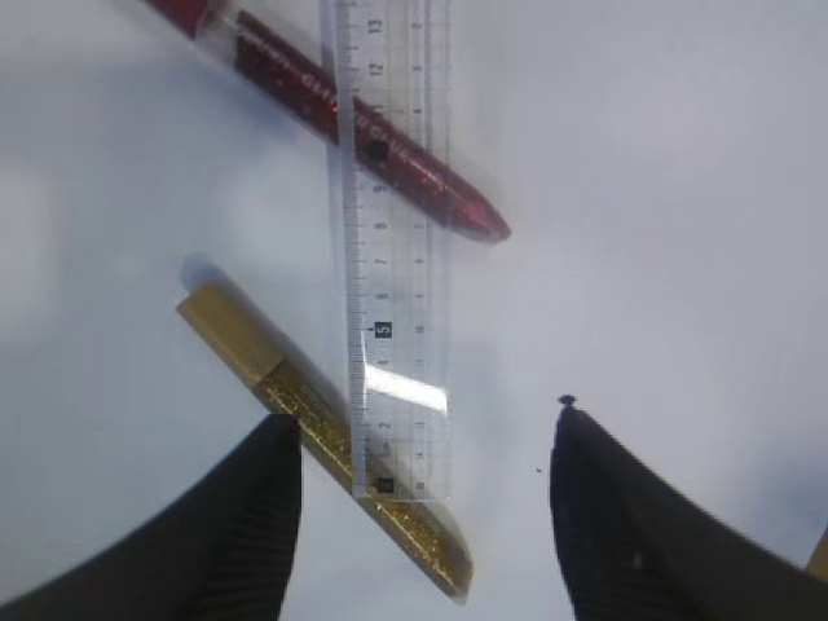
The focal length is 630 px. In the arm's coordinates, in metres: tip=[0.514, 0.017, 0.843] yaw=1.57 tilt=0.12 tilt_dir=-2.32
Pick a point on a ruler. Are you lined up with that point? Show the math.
Ruler: at (395, 246)
Where the gripper would land: (445, 323)
Offset right in the image ≈ -0.015 m
Offset up in the image ≈ 0.025 m
Image right, in the arm's axes = (cos(yaw), sin(yaw)) = (cos(1.57), sin(1.57)) = (0.001, 1.000)
Image up, in the arm's axes = (-sin(yaw), cos(yaw)) = (-1.000, 0.001)
Move = offset right × image right + offset up × image up = -0.015 × (0.001, 1.000) + 0.025 × (-1.000, 0.001) = (-0.025, -0.015) m
New position = tip + move = (0.514, 0.017) + (-0.025, -0.015) = (0.489, 0.002) m
Length of the move = √((-0.025)² + (-0.015)²) = 0.029 m
Lined up (within 0.02 m)? 0.029 ≥ 0.02, so no
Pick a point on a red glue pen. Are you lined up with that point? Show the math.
Red glue pen: at (296, 82)
Where the gripper would land: (445, 323)
Offset right in the image ≈ -0.039 m
Offset up in the image ≈ 0.070 m
Image right, in the arm's axes = (cos(yaw), sin(yaw)) = (cos(1.57), sin(1.57)) = (0.001, 1.000)
Image up, in the arm's axes = (-sin(yaw), cos(yaw)) = (-1.000, 0.001)
Move = offset right × image right + offset up × image up = -0.039 × (0.001, 1.000) + 0.070 × (-1.000, 0.001) = (-0.070, -0.039) m
New position = tip + move = (0.514, 0.017) + (-0.070, -0.039) = (0.444, -0.022) m
Length of the move = √((-0.070)² + (-0.039)²) = 0.080 m
Lined up (within 0.02 m)? 0.080 ≥ 0.02, so no
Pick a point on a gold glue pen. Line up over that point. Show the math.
Gold glue pen: at (324, 427)
Where the gripper would land: (445, 323)
Offset right in the image ≈ -0.036 m
Offset up in the image ≈ -0.030 m
Image right, in the arm's axes = (cos(yaw), sin(yaw)) = (cos(1.57), sin(1.57)) = (0.001, 1.000)
Image up, in the arm's axes = (-sin(yaw), cos(yaw)) = (-1.000, 0.001)
Move = offset right × image right + offset up × image up = -0.036 × (0.001, 1.000) + (-0.030) × (-1.000, 0.001) = (0.030, -0.036) m
New position = tip + move = (0.514, 0.017) + (0.030, -0.036) = (0.544, -0.019) m
Length of the move = √(0.030² + (-0.036)²) = 0.047 m
Lined up before moving (within 0.02 m)? 0.047 ≥ 0.02, so no
